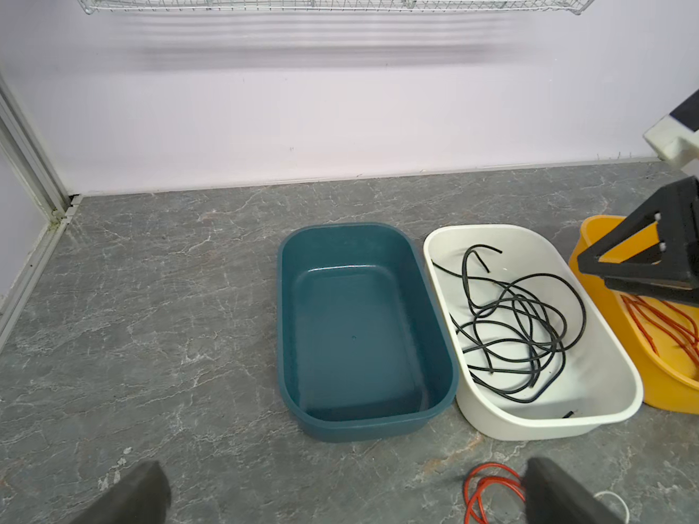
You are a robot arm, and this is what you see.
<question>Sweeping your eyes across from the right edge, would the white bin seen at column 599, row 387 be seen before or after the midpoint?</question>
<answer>Before</answer>
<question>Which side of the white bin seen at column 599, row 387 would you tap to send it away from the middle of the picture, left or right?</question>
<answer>Left</answer>
